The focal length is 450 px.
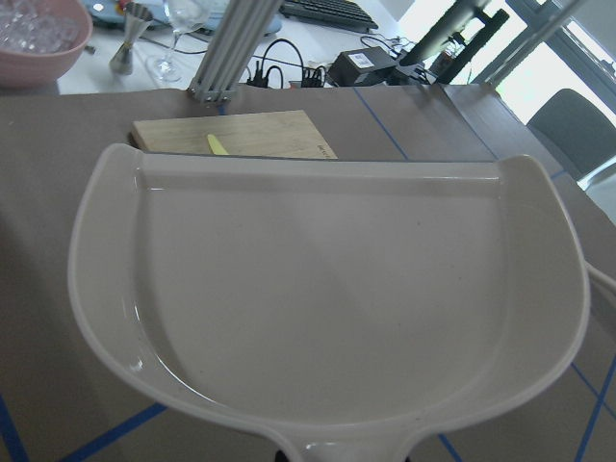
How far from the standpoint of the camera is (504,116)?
1421 millimetres

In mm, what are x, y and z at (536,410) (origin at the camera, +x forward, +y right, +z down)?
(700, 358, 277)

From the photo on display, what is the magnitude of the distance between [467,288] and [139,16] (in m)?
0.705

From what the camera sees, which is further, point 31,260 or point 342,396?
point 31,260

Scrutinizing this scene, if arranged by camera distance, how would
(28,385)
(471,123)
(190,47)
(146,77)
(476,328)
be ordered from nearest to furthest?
(476,328) < (28,385) < (146,77) < (190,47) < (471,123)

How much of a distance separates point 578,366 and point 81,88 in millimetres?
998

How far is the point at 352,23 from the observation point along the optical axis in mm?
1397

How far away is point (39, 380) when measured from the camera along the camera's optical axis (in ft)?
1.255

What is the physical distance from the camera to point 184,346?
0.217m

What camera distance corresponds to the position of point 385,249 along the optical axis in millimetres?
259

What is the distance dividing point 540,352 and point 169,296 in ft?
0.592

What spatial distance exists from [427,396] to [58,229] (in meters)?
0.413

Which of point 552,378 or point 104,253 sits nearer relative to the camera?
point 552,378

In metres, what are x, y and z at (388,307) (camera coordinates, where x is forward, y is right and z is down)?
(0.243, 0.043, 0.040)

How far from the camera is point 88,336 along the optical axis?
16.9 centimetres

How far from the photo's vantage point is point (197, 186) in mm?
261

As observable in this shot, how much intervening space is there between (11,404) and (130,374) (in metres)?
0.281

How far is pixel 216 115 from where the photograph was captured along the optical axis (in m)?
0.687

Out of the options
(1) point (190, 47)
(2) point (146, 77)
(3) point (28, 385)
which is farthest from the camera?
(1) point (190, 47)

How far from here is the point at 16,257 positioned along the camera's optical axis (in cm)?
42.9

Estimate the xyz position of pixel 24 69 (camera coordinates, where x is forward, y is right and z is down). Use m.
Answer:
(0.542, -0.345, -0.199)

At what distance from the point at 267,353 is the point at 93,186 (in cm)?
11.7
